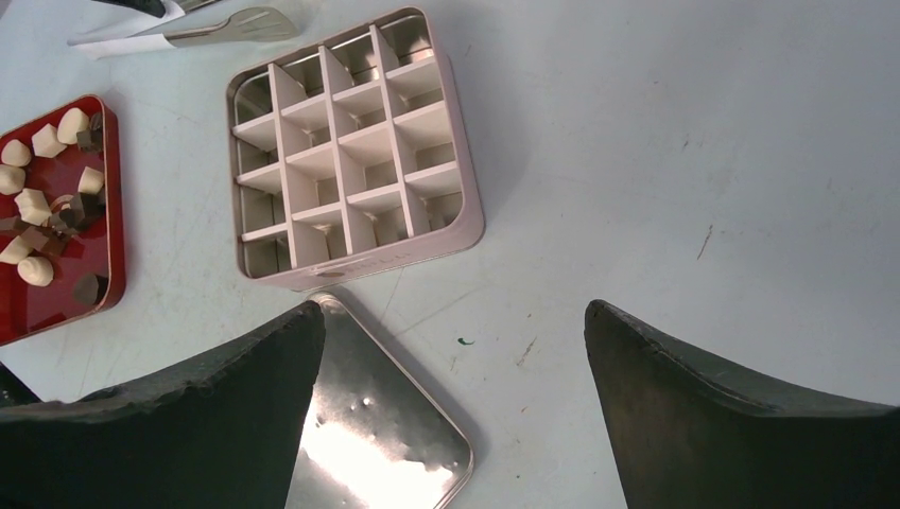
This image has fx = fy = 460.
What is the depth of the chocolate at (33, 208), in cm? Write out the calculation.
Actual size ≈ 4.2 cm
Edge pixels: (25, 189), (40, 224)
Apparent size = √((40 - 25)² + (224 - 189)²) = 38 px
Depth = focal length × actual size / apparent size = 460 × 4.2 / 38 = 50.8 cm
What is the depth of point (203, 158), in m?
0.445
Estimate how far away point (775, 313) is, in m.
0.287
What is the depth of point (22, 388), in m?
0.455
